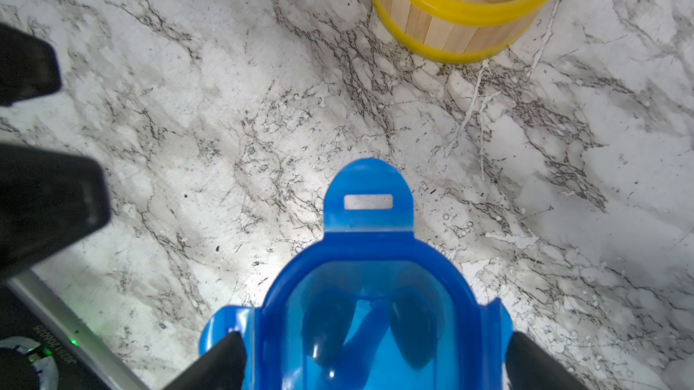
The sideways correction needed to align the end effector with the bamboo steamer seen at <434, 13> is 4.0 centimeters to the right.
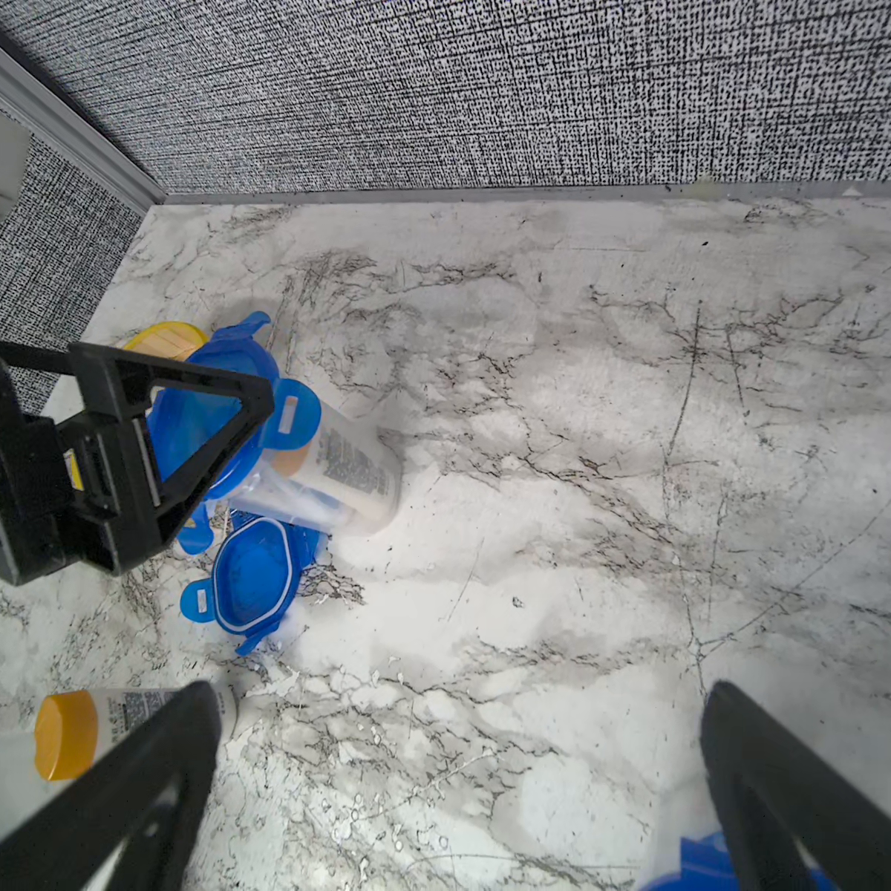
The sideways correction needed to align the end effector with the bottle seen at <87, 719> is 21.0 centimeters to the left.
